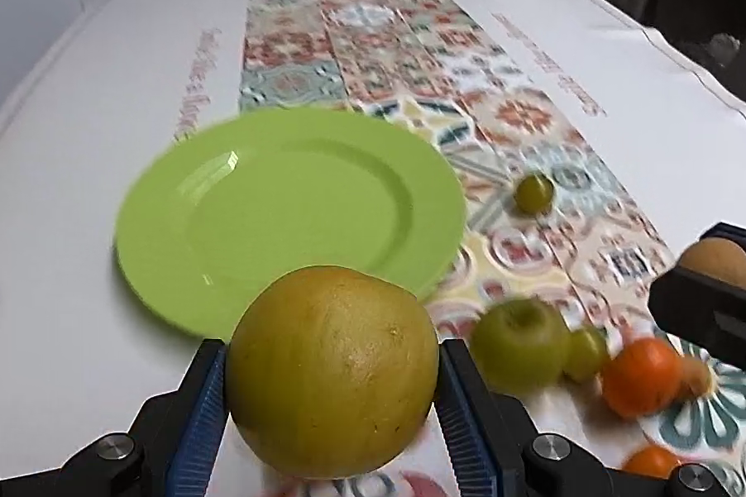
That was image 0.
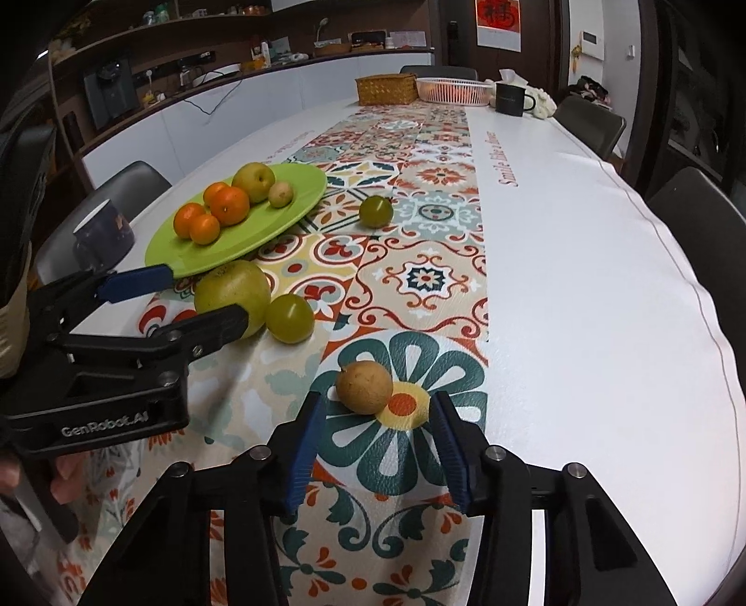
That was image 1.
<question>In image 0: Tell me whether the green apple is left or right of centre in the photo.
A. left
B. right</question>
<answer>B. right</answer>
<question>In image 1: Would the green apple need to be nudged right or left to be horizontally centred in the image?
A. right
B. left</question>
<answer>A. right</answer>
